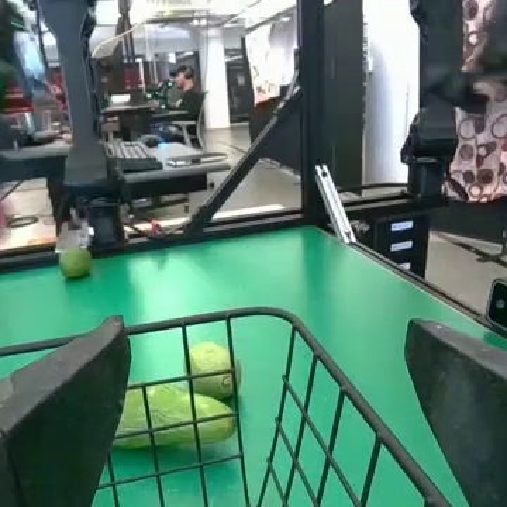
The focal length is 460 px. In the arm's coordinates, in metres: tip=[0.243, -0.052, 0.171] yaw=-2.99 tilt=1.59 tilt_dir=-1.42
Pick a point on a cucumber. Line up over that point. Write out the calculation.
Cucumber: pixel (166, 396)
Going straight down, the gripper lands: below the picture
Error right in the picture: about -0.066 m
Error up in the picture: about 0.180 m
Picture right, in the arm's axes = (cos(yaw), sin(yaw)) = (cos(-2.99), sin(-2.99)) = (-0.989, -0.151)
Picture up, in the arm's axes = (-sin(yaw), cos(yaw)) = (0.151, -0.989)
Move = error right * picture right + error up * picture up = -0.066 * (-0.989, -0.151) + 0.180 * (0.151, -0.989) = (0.092, -0.168) m
New position = tip + move = (0.243, -0.052) + (0.092, -0.168) = (0.335, -0.220) m
Distance to move = sqrt(0.092^2 + (-0.168)^2) = 0.192 m
Lined up already (within 0.02 m)? 0.192 >= 0.02, so no
